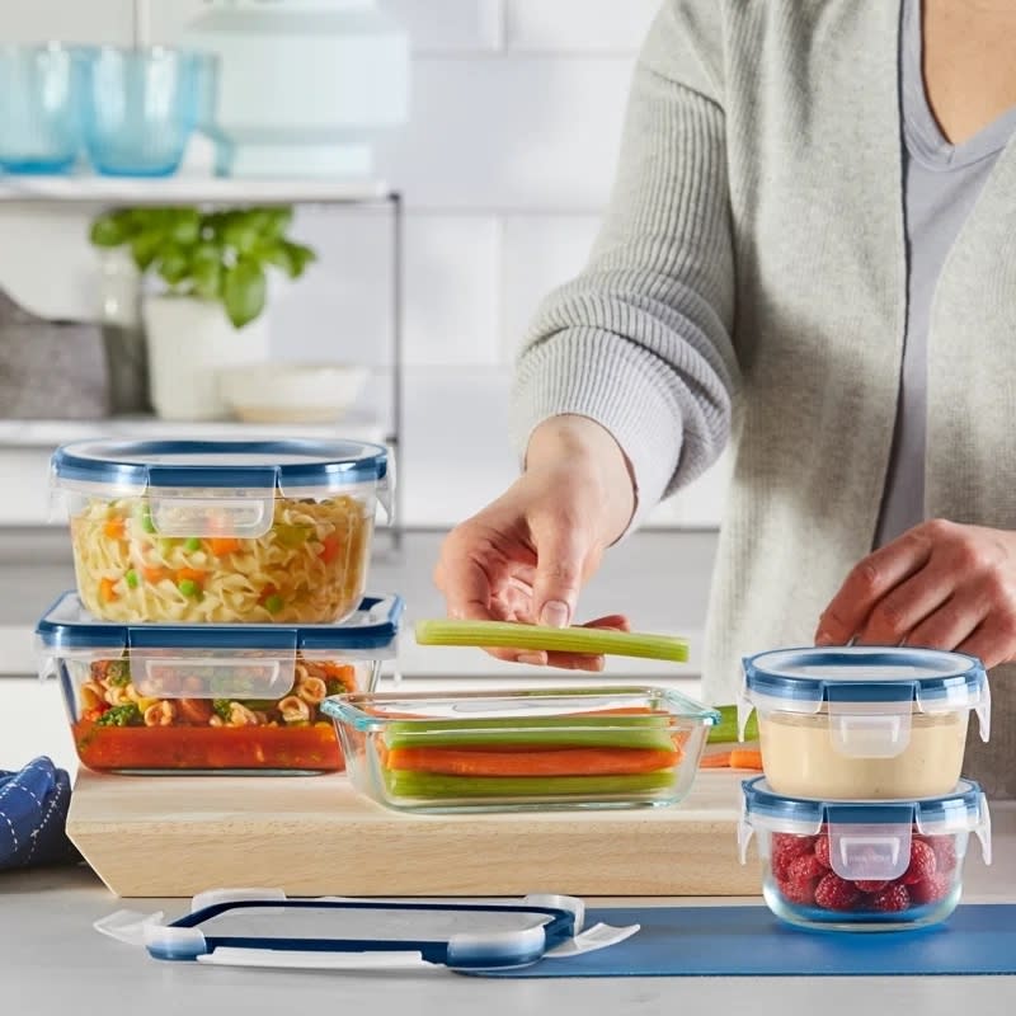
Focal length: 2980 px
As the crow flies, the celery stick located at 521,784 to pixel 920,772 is 0.20 meters.
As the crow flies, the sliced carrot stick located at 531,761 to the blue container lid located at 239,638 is 0.17 meters.
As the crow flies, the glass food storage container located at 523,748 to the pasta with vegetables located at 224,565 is 0.19 meters.
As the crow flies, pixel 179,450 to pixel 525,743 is 0.28 meters.
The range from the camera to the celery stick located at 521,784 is 1.43 meters.
